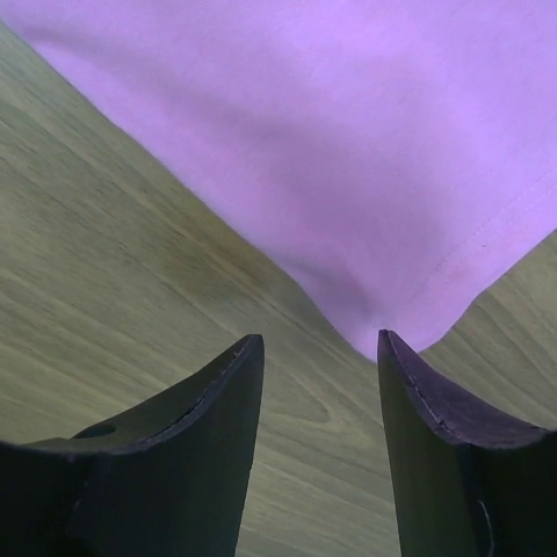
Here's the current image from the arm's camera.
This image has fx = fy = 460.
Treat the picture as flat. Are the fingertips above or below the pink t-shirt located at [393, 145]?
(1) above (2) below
2
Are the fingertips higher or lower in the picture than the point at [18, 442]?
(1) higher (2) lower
1
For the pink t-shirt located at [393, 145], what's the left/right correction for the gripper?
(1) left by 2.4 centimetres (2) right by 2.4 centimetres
2
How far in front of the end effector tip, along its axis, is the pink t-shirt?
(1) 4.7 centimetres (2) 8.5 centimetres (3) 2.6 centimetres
1
